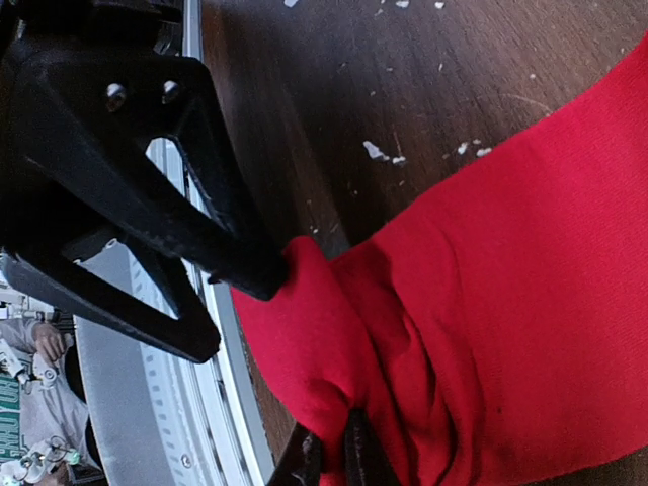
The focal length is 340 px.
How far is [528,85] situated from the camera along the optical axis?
7.7cm

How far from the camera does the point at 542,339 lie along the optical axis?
0.068 metres

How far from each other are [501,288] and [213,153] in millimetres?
85

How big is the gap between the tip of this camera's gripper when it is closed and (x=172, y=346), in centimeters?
5.4

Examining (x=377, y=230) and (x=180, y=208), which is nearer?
(x=180, y=208)

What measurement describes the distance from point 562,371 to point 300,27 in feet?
0.530

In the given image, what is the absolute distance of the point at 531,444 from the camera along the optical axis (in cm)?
6.5

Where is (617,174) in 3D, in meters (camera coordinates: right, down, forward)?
(0.065, -0.015, 0.058)

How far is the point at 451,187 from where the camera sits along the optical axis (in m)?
0.085

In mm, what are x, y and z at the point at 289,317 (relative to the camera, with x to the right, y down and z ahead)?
(-10, 20, 86)

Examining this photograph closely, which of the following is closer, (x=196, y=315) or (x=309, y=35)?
(x=196, y=315)

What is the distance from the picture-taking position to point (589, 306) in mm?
61

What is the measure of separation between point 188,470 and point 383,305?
0.203m

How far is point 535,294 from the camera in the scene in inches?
2.75

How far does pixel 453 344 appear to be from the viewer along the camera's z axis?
0.262 ft

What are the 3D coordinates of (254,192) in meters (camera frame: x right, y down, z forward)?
(-0.033, -0.021, 0.149)

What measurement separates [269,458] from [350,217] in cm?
11.9

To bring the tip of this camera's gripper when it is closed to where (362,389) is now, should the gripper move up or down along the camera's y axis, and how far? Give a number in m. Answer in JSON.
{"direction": "up", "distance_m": 0.018}

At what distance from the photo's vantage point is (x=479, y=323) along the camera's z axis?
7.8cm

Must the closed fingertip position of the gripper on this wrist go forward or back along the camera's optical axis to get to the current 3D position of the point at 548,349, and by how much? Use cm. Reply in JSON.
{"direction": "back", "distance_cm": 2.6}

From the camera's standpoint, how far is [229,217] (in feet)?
0.300

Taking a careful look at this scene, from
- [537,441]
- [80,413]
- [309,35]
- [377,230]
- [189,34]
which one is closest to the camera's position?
[537,441]

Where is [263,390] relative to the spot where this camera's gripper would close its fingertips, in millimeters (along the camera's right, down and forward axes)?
(-30, 11, 49)

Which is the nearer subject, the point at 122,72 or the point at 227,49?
the point at 122,72

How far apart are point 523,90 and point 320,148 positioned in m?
0.074

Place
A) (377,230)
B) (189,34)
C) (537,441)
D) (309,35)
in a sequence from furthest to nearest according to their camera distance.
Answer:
(189,34) > (309,35) > (377,230) > (537,441)
